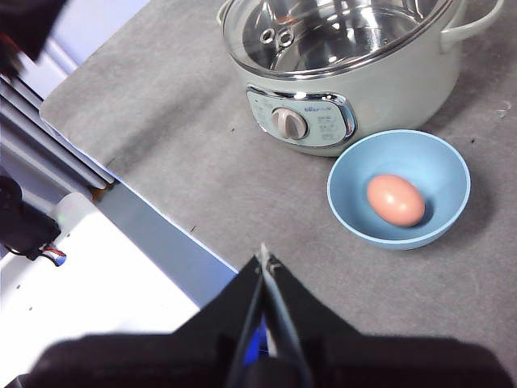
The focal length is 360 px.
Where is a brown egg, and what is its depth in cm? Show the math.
Position in the image: (396, 200)
Endpoints: (373, 177), (418, 222)
Apparent span = √((418 - 373)² + (222 - 177)²) = 64 px
Physical span ≈ 5.9 cm
Distance = focal length · physical span / apparent span = 360 · 5.9 / 64 = 33.2 cm
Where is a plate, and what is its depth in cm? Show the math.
Position in the image: (440, 166)
Endpoints: (338, 157), (458, 217)
Apparent span = √((458 - 338)² + (217 - 157)²) = 134 px
Physical span ≈ 11.9 cm
Distance = focal length · physical span / apparent span = 360 · 11.9 / 134 = 32.0 cm
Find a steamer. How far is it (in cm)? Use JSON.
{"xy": [355, 77], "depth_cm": 31.2}
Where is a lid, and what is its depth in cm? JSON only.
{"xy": [323, 36], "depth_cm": 46.3}
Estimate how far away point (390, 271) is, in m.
0.342
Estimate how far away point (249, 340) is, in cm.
9.5
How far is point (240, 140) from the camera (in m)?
0.504
